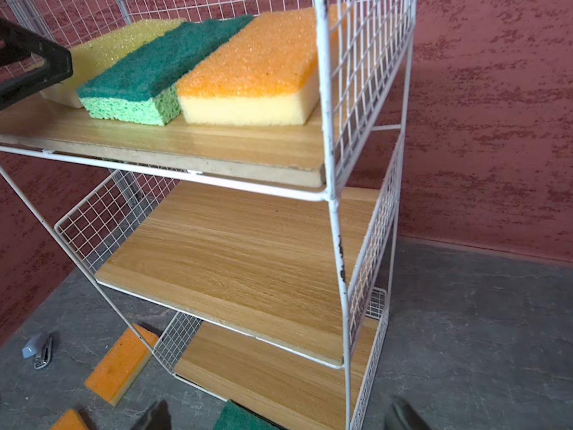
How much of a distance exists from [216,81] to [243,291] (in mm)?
187

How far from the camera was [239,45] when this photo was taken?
0.654 feet

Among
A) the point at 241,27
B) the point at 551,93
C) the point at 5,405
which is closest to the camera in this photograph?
the point at 241,27

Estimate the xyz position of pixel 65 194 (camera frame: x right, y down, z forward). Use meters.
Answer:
(-0.542, -0.045, 0.775)

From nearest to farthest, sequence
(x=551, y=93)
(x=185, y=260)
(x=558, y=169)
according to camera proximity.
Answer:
(x=185, y=260) < (x=551, y=93) < (x=558, y=169)

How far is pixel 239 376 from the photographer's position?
1.588 ft

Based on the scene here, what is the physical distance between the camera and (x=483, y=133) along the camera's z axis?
0.48m

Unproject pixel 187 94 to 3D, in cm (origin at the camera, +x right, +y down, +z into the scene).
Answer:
(-5.2, -5.8, 17.0)

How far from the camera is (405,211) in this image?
0.62m

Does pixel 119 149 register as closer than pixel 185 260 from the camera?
Yes

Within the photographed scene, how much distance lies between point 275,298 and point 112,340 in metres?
0.46

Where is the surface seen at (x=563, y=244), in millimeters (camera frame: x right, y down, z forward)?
(449, 47, 547)

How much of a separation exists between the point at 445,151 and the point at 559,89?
0.14m

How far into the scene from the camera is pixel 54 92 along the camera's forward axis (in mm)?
245

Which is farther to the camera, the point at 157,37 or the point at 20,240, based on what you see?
the point at 20,240

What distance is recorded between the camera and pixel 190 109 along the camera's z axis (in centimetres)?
17.5

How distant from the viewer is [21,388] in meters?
0.55

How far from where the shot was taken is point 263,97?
6.10 inches

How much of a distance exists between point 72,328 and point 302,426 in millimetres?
496

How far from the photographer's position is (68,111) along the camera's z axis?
0.23m

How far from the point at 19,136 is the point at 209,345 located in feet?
1.33

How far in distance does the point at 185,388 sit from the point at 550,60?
64.2 cm

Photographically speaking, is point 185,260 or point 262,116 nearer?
point 262,116
